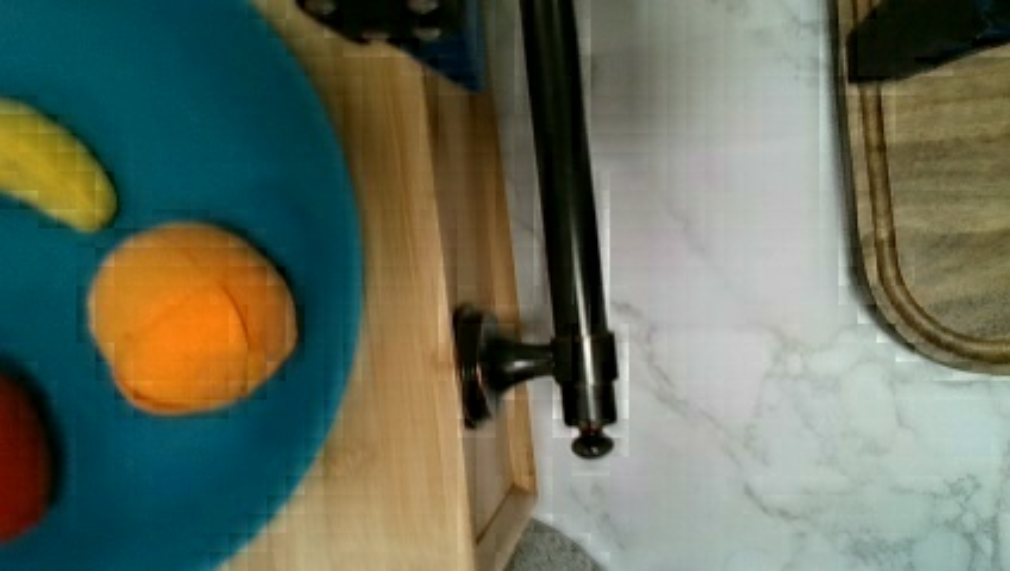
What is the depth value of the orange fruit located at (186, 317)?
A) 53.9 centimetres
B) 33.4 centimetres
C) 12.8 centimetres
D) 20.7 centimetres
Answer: D
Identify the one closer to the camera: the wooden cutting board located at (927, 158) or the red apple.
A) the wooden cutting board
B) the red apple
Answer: B
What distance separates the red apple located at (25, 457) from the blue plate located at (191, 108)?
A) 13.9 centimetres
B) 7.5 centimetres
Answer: A
